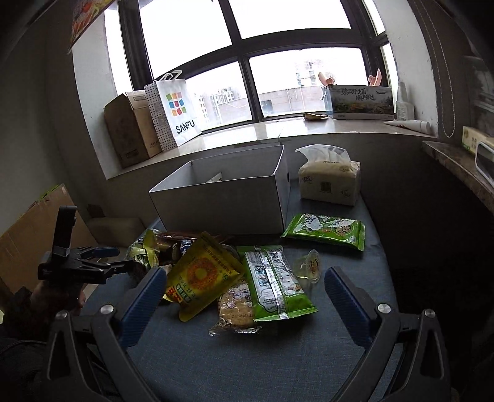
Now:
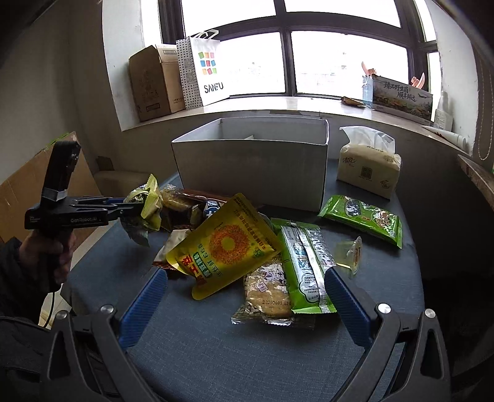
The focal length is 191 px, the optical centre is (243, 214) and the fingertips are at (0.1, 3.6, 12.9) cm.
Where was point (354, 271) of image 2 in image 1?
[313, 280]
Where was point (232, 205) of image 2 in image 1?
[200, 242]
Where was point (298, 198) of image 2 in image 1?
[261, 224]
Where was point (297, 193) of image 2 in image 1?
[259, 220]
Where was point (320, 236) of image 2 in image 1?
[280, 255]
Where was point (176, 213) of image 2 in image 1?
[160, 253]
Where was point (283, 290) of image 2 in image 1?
[249, 304]
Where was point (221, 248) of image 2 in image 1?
[195, 278]
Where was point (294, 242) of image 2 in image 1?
[255, 264]
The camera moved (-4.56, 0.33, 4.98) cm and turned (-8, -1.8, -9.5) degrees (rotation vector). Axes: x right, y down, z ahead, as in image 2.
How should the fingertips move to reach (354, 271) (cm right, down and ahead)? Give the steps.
Match in image 1: (313, 280)
Lens distortion: too large to triangulate
Depth ~ 20.0 cm
Right of the camera ~ 13.8 cm
Down from the camera ~ 7.1 cm
From the fingertips = (right, down, depth) - fingertips = (13.8, 7.1, 20.0) - (0.1, 3.6, 12.9) = (13.7, 3.5, 7.1) cm
Between the fingers? no
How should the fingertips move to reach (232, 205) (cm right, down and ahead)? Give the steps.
Match in image 1: (200, 242)
Lens distortion: too large to triangulate
Depth ~ 23.4 cm
Right of the camera = (x - centre x) * depth / focal length = (232 - 243) * 23.4 / 191 = -1.3 cm
Down from the camera = (y - centre y) * depth / focal length = (205 - 214) * 23.4 / 191 = -1.1 cm
From the fingertips = (right, down, depth) - fingertips = (-1.3, -1.1, 23.4) - (0.1, 3.6, 12.9) = (-1.4, -4.7, 10.5) cm
Between the fingers? no
